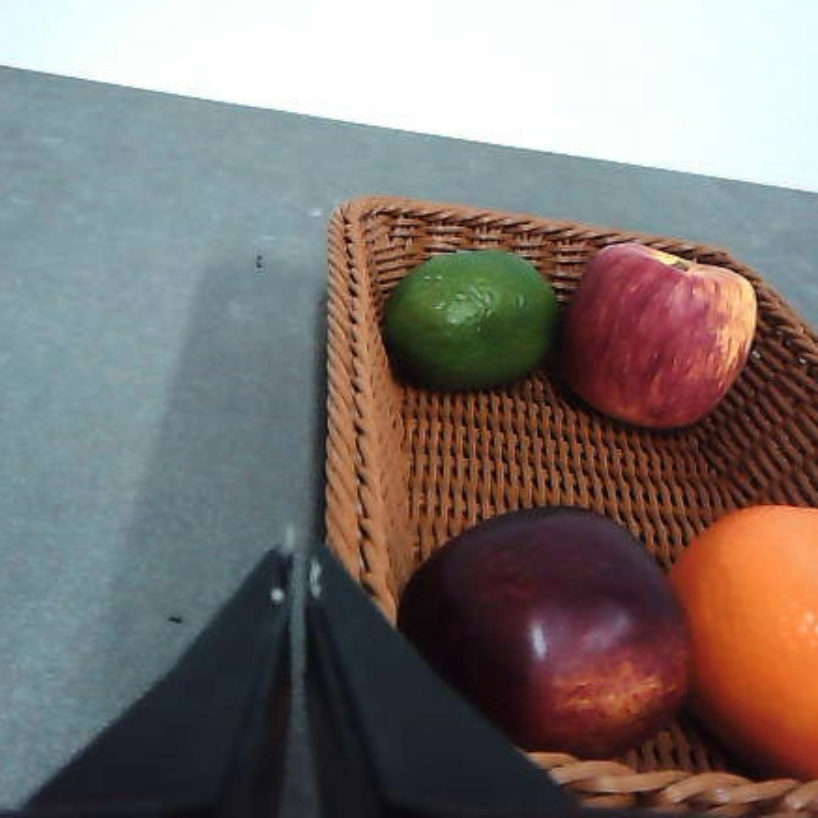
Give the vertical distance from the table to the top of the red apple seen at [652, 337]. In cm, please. Its top is 8.2 centimetres up.
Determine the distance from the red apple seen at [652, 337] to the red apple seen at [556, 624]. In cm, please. 16.9 centimetres
